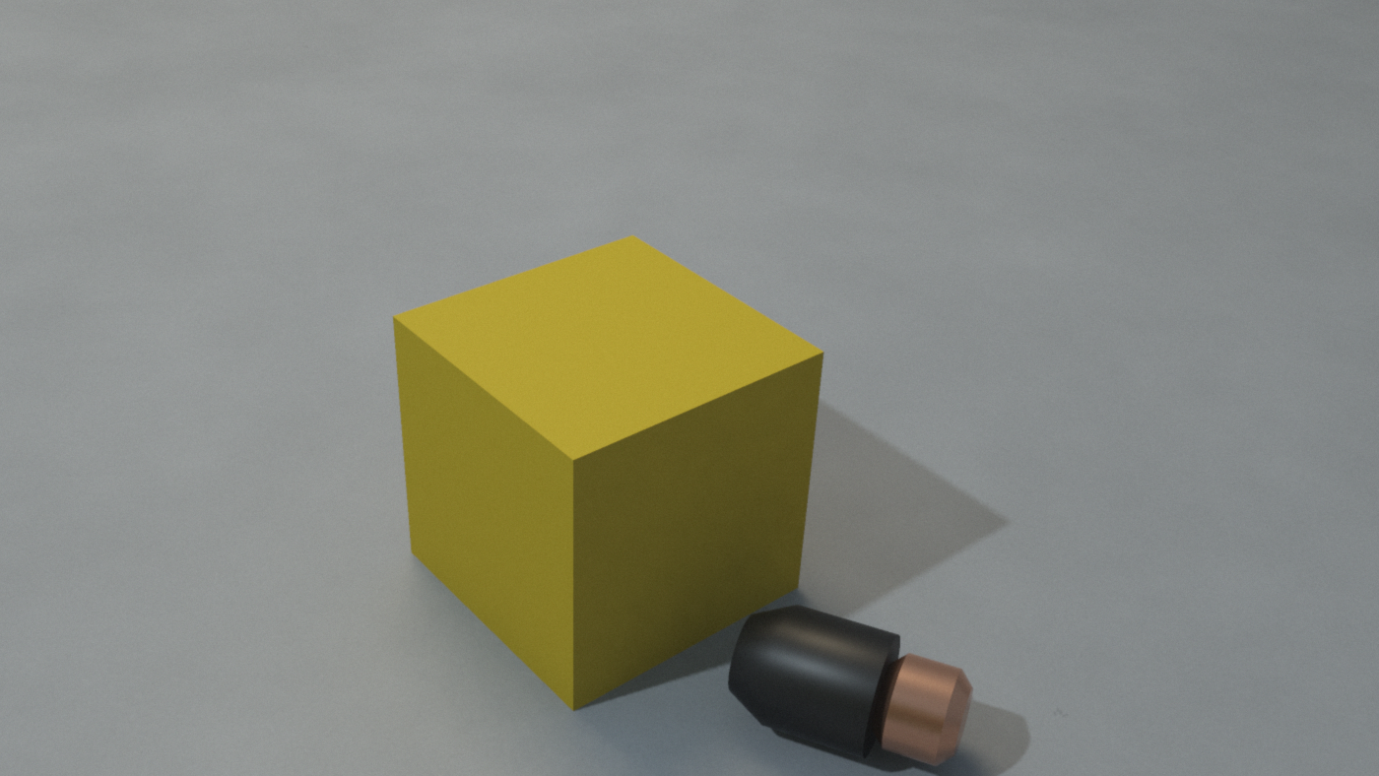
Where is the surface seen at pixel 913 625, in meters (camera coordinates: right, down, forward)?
(0.042, 0.045, 0.277)

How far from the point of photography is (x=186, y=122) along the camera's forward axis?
458 mm

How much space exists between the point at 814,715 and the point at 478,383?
0.08 m

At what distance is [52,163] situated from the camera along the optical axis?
0.43m

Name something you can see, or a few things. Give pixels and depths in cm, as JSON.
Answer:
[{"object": "plug", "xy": [847, 685], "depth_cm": 23.8}]

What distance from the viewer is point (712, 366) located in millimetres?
250

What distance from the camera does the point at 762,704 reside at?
0.24m

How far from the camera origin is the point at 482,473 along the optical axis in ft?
0.83

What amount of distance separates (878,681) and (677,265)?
0.292 ft

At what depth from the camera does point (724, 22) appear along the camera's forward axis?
0.56 meters

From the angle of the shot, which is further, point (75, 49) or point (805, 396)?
point (75, 49)

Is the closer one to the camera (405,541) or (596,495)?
(596,495)

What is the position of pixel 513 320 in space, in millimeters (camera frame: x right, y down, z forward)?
(-31, -12, 260)

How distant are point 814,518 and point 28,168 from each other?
26.5 cm

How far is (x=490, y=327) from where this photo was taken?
0.845ft

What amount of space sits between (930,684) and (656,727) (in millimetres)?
48

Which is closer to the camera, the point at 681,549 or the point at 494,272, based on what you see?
the point at 681,549

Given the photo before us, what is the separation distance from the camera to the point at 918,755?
0.785ft
